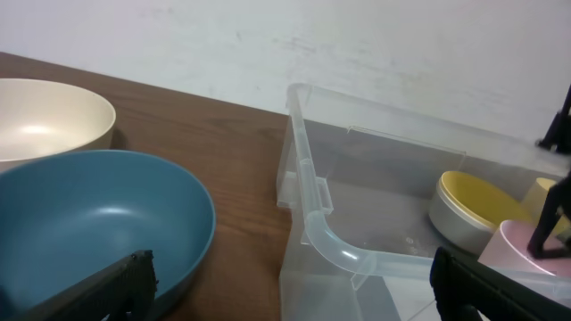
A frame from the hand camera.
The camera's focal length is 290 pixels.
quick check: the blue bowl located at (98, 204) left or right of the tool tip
Left.

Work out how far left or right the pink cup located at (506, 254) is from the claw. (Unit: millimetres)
Right 207mm.

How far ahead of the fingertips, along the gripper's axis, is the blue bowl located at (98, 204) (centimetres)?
~15.8cm.

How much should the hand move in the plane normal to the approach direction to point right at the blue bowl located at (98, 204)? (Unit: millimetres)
Left 180mm, then down 86mm.

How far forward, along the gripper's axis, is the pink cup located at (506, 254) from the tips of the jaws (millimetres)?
~134mm.

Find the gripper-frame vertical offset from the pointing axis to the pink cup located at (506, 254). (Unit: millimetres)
Down 126mm.

